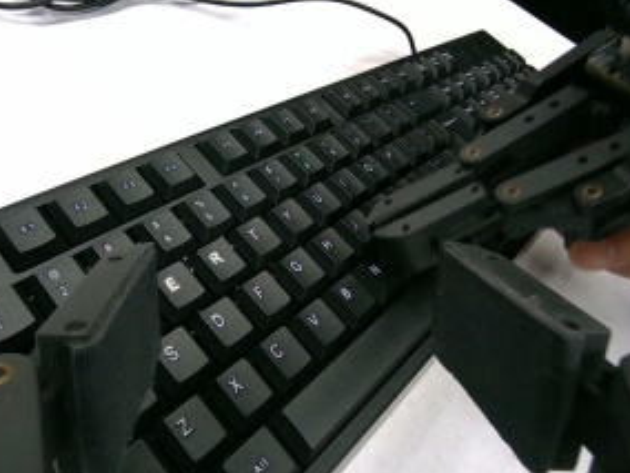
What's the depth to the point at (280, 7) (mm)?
338
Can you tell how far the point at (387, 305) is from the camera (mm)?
192
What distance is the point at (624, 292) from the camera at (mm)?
287
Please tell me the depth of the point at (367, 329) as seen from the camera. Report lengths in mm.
179
